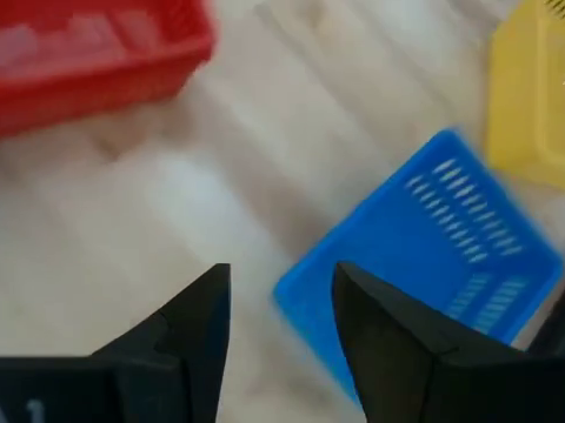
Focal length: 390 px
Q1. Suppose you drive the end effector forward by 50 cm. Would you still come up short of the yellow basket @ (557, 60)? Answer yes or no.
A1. no

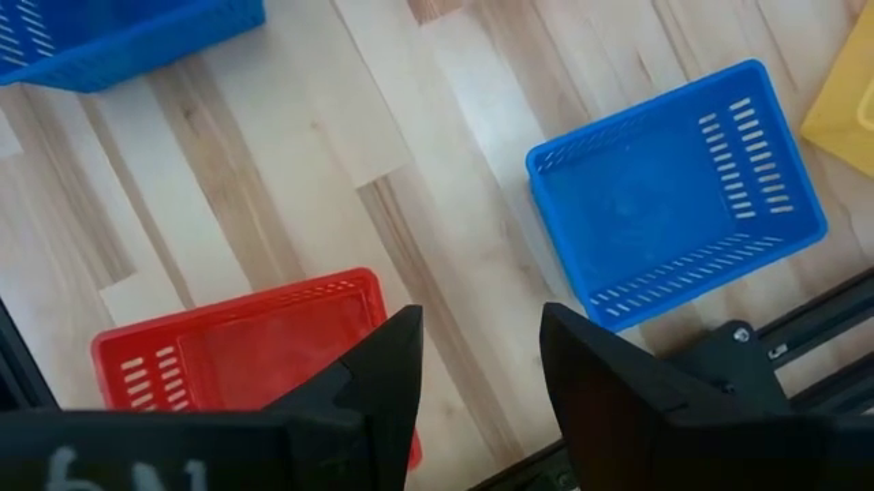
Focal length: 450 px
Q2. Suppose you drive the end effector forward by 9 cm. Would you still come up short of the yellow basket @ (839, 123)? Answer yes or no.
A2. yes

